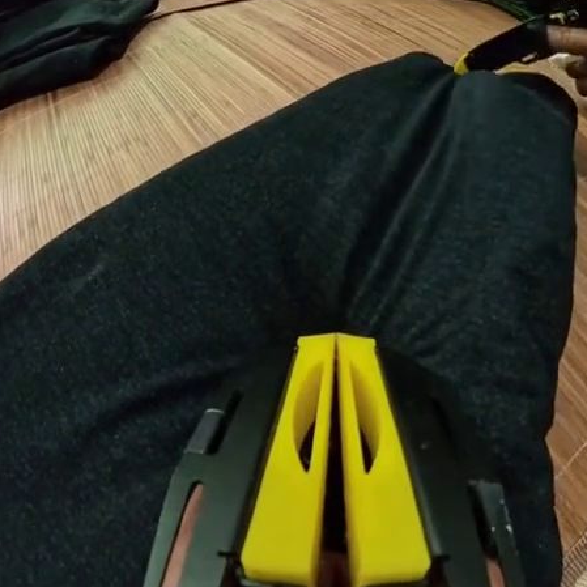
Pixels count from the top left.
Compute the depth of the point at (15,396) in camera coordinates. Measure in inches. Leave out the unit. 6.4
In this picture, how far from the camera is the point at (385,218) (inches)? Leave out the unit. 8.9
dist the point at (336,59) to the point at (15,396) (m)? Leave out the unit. 0.511
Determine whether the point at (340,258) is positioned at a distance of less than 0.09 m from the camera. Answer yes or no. no
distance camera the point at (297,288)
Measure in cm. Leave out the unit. 20.2
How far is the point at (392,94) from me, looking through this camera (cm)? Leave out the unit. 30.8
